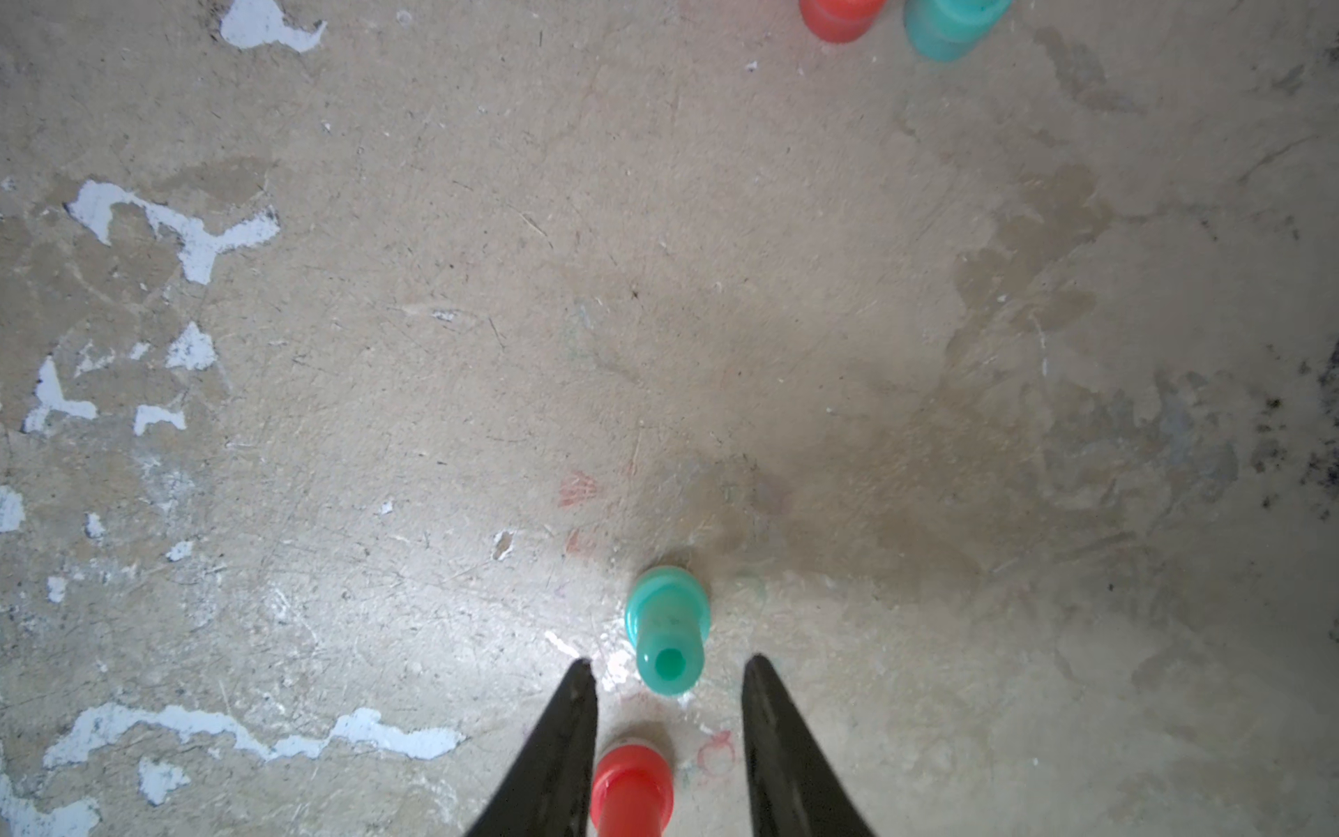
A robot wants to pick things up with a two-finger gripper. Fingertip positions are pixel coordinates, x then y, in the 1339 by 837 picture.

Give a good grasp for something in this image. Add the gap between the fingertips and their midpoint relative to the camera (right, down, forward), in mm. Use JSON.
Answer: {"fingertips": [[588, 613], [741, 597]], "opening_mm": 47, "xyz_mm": [-1, 54, 145]}

